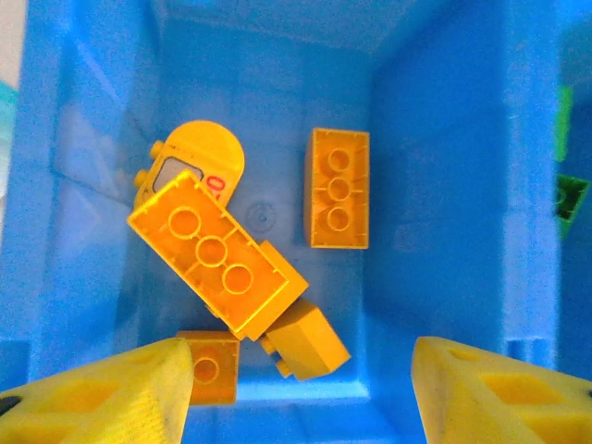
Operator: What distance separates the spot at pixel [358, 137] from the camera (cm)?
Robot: 20.0cm.
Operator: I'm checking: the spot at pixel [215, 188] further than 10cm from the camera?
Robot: Yes.
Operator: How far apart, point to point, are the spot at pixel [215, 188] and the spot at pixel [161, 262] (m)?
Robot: 0.058m.
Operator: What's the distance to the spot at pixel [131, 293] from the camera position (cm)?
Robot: 17.4cm.
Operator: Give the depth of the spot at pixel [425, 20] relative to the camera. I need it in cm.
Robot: 17.2cm.
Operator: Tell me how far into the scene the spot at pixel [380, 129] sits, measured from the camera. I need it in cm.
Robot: 21.0cm.
